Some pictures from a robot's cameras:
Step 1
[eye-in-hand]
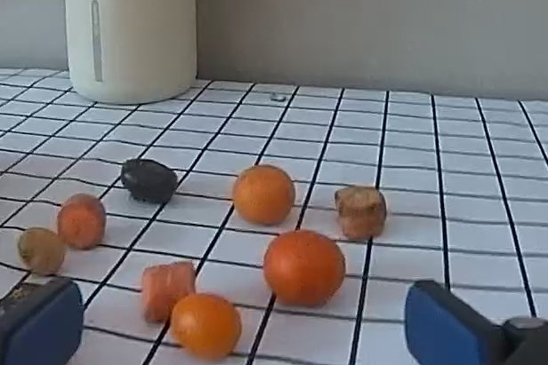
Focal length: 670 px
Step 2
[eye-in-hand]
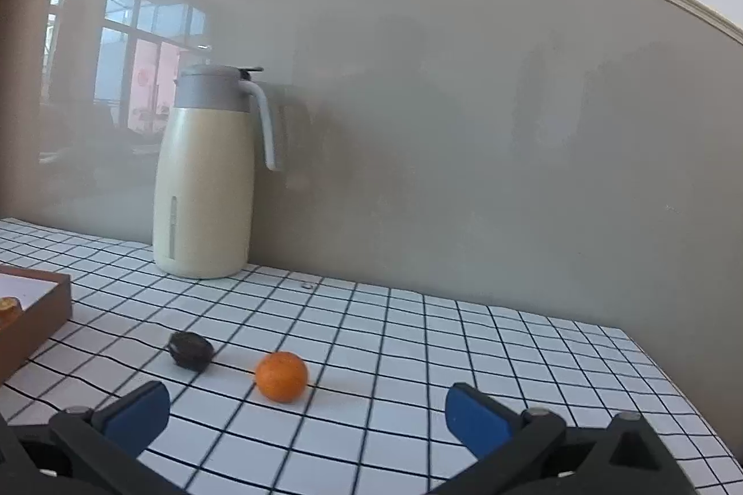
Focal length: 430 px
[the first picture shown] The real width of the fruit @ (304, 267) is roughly 4.2 cm.
